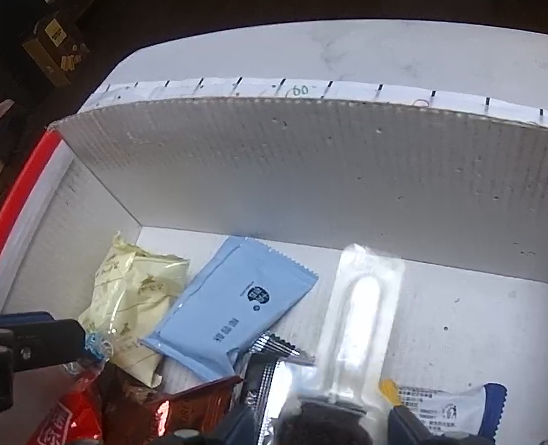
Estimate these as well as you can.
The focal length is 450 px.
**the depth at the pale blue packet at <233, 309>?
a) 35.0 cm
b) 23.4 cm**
b

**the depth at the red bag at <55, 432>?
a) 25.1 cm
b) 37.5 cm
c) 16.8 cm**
c

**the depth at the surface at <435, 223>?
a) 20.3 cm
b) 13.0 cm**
a

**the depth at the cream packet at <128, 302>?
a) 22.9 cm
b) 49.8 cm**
a

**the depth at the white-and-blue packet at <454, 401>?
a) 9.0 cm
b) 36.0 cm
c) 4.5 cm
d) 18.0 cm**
d

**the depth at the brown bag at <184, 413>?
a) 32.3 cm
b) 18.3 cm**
b

